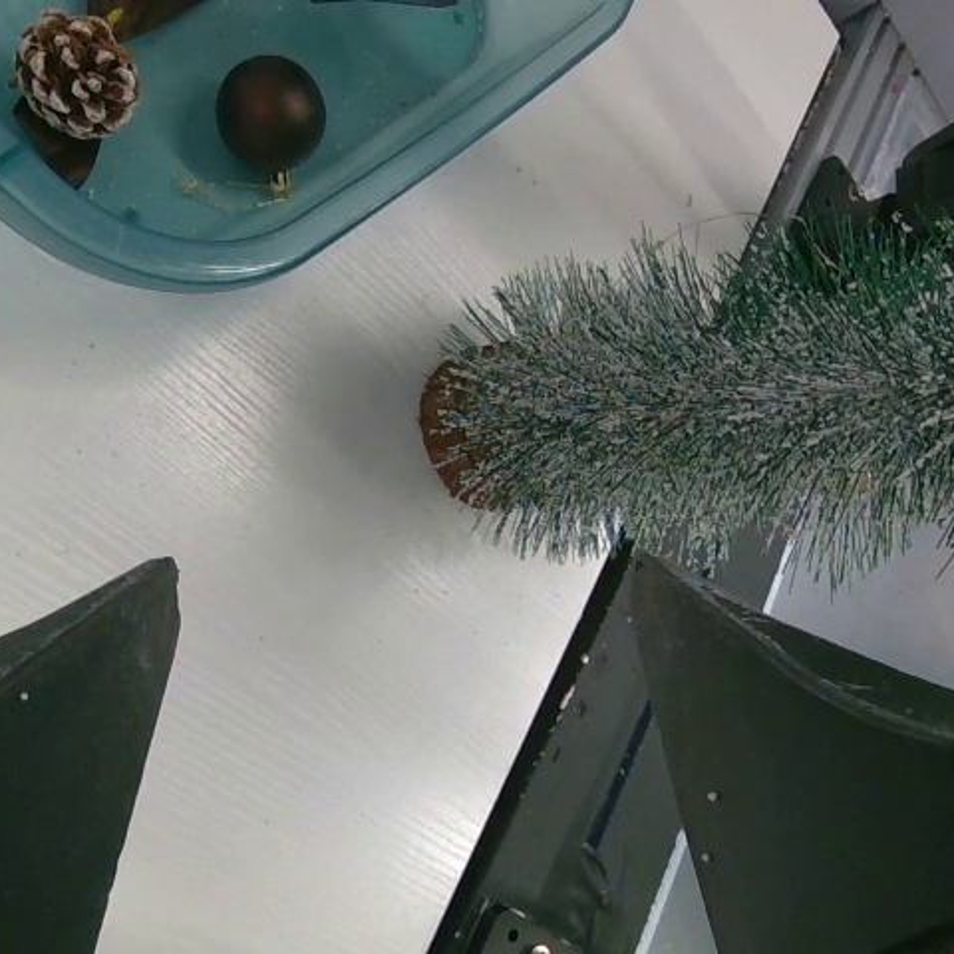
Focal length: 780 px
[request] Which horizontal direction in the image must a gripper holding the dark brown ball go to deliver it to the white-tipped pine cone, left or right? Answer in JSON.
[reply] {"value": "left"}
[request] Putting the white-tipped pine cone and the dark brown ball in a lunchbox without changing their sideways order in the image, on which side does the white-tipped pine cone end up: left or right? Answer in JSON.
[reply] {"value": "left"}
